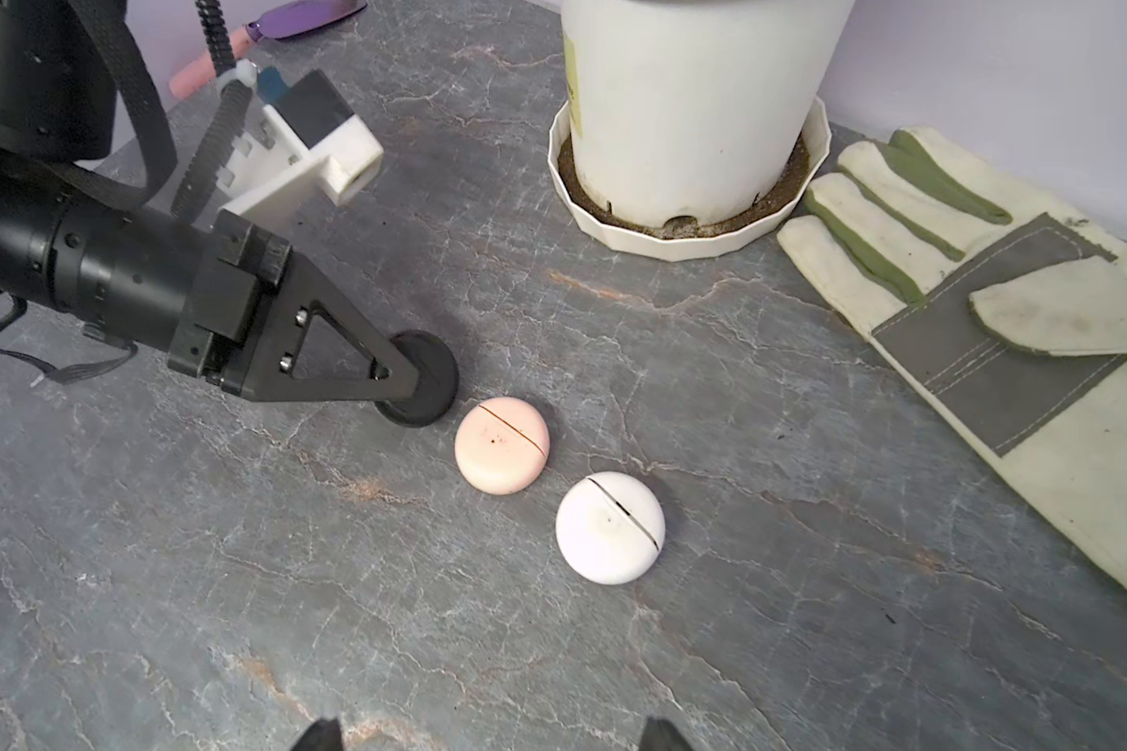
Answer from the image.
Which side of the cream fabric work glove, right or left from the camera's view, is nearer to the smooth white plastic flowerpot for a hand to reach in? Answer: left
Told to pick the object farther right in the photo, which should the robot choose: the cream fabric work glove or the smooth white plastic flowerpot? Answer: the cream fabric work glove
